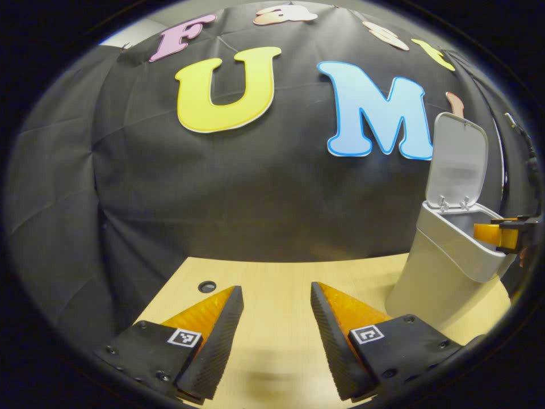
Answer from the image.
How far off is the wooden table seen at 274,278 from point 385,170?
A) 0.482 m
B) 0.241 m
Answer: A)
Tell me: point 283,298 or the wooden table seen at 274,278, which is nearer the camera?
A) the wooden table seen at 274,278
B) point 283,298
Answer: B)
Which lies at a shorter distance from the camera: point 385,170 or point 290,242?
A) point 385,170
B) point 290,242
Answer: A)
Which is farther from the spot the photo was taken from, point 423,218 or point 310,212?
A) point 423,218
B) point 310,212
Answer: B)
In this photo, does point 231,177 lie less than 0.27 m from the point the shot was taken from?
A) Yes
B) No
Answer: B)
Is point 341,99 nearer than 0.3 m to the camera or not?
A) Yes
B) No
Answer: B)
